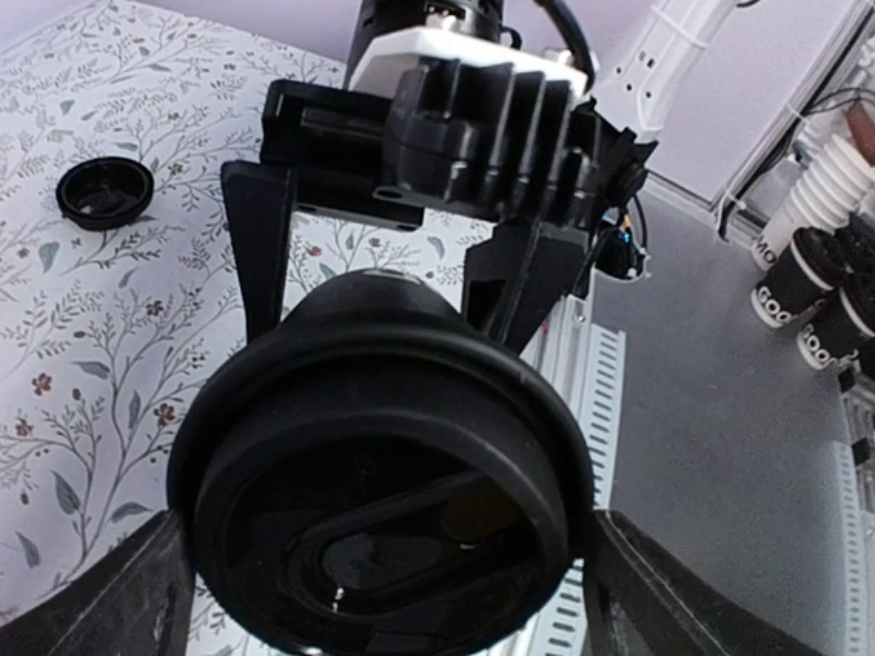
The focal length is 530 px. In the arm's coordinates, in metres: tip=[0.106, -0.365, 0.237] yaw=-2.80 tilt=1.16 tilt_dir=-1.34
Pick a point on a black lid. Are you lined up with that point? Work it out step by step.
Black lid: at (102, 193)
Going straight down, the gripper lands at: (388, 544)
Gap right in the image: about -0.209 m
Gap up in the image: about 0.315 m
Image right, in the arm's axes = (cos(yaw), sin(yaw)) = (cos(-2.80), sin(-2.80)) = (-0.942, -0.335)
Image up, in the arm's axes = (-sin(yaw), cos(yaw)) = (0.335, -0.942)
Move = gap right * image right + gap up * image up = -0.209 * (-0.942, -0.335) + 0.315 * (0.335, -0.942) = (0.302, -0.227) m
New position = tip + move = (0.106, -0.365) + (0.302, -0.227) = (0.408, -0.592) m
Length of the move = sqrt(0.302^2 + (-0.227)^2) = 0.378 m
Lined up (within 0.02 m)? 0.378 >= 0.02, so no
